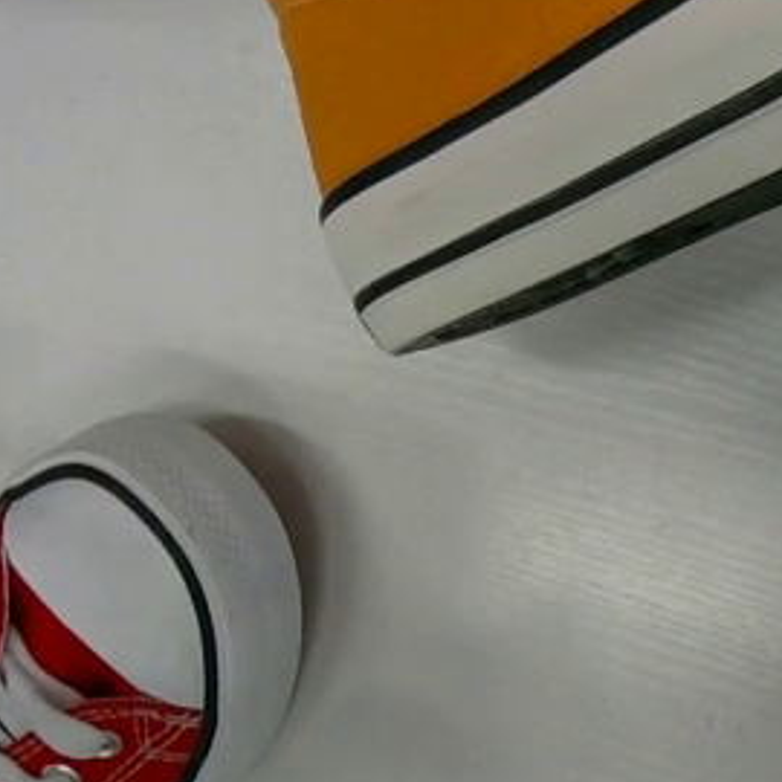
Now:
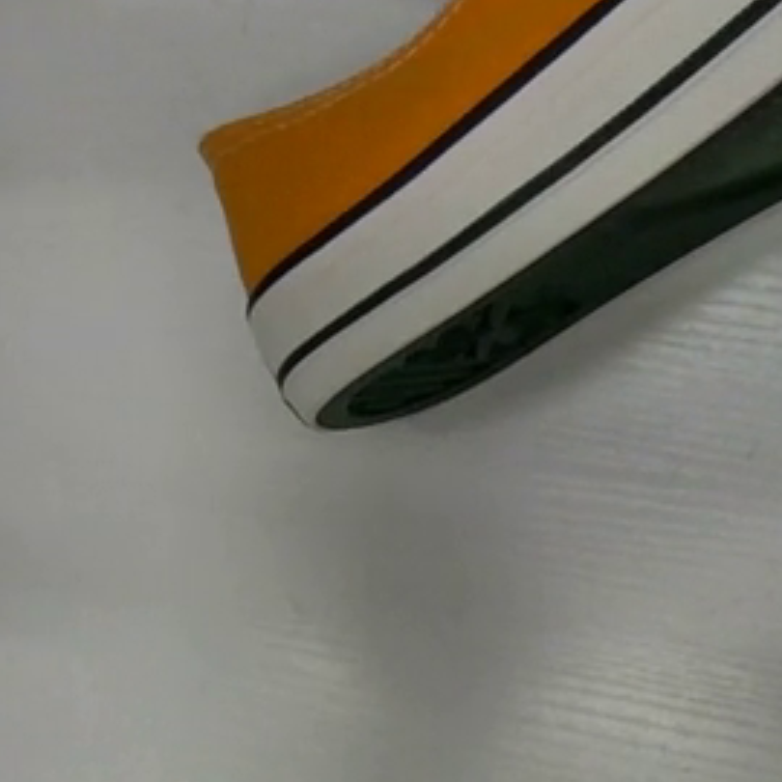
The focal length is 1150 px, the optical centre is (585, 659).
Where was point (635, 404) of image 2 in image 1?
[758, 337]
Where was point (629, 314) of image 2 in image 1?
[765, 229]
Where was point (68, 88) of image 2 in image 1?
out of view
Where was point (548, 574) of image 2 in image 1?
[633, 521]
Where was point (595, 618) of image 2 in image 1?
[680, 576]
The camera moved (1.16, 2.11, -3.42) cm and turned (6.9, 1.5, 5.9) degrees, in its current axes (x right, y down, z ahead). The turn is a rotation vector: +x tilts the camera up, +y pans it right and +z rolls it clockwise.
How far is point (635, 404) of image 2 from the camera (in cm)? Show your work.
Match in image 1: (758, 337)
Lens distortion: small
Corrected for the turn = (758, 337) rotated by (-6.9, -1.5, -5.9) degrees = (697, 469)
Parallax in y = 469 - 404 = 65 px
Pixels from centre = 469 - 659 = -190 px
Depth = (focal length * move down - pixels from centre * move ahead) / parallax = (1150 * 2.11 - (-190) * (-3.42)) / 65 = (2426.5 - 649.8) / 65 = 1776.7 / 65 = 27.3 cm
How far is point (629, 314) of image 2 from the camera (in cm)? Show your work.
Match in image 1: (765, 229)
Lens distortion: small
Corrected for the turn = (765, 229) rotated by (-6.9, -1.5, -5.9) degrees = (692, 368)
Parallax in x = 692 - 629 = 63 px
Pixels from centre = 692 - 585 = 107 px
Depth = (focal length * move right - pixels from centre * move ahead) / parallax = (1150 * 1.16 - 107 * (-3.42)) / 63 = (1334 - (-365.94)) / 63 = 1699.94 / 63 = 27.0 cm
